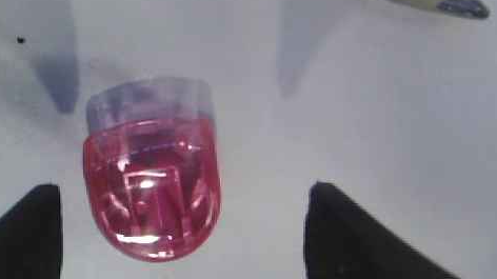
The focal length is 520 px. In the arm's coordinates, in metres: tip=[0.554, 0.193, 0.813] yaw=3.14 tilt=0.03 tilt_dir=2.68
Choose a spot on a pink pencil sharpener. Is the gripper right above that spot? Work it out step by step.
Pink pencil sharpener: pixel (150, 155)
Going straight down, the gripper lands at: (182, 173)
Gap right in the image: about -0.009 m
Gap up in the image: about 0.005 m
Image right, in the arm's axes = (cos(yaw), sin(yaw)) = (cos(3.14), sin(3.14)) = (-1.000, 0.002)
Image up, in the arm's axes = (-sin(yaw), cos(yaw)) = (-0.002, -1.000)
Move = gap right * image right + gap up * image up = -0.009 * (-1.000, 0.002) + 0.005 * (-0.002, -1.000) = (0.009, -0.005) m
Target = tip + move = (0.554, 0.193) + (0.009, -0.005) = (0.563, 0.188) m
Length of the move = sqrt(0.009^2 + (-0.005)^2) = 0.010 m
Lined up (within 0.02 m)? 0.010 < 0.02, so yes
